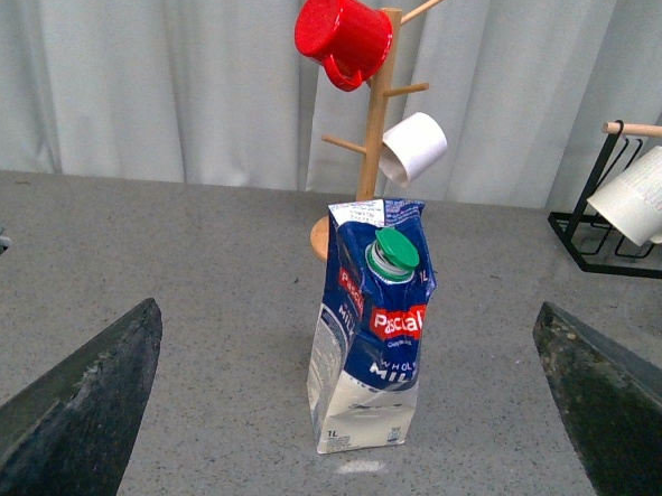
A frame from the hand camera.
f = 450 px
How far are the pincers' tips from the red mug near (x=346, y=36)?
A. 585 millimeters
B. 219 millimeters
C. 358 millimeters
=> C.
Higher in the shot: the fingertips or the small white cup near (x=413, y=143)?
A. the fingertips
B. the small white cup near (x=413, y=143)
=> B.
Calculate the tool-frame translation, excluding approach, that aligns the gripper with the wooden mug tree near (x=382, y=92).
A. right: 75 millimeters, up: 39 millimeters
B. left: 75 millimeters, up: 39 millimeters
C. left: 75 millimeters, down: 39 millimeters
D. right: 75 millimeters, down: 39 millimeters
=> D.
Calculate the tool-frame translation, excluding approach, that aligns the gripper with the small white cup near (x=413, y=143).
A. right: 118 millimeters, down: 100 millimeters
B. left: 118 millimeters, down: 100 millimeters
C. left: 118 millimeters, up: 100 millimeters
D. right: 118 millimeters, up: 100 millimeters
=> A.
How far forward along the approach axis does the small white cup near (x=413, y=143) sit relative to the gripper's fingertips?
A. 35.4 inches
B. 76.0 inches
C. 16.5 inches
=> C.
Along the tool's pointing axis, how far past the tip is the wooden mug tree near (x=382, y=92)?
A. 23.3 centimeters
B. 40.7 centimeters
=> B.
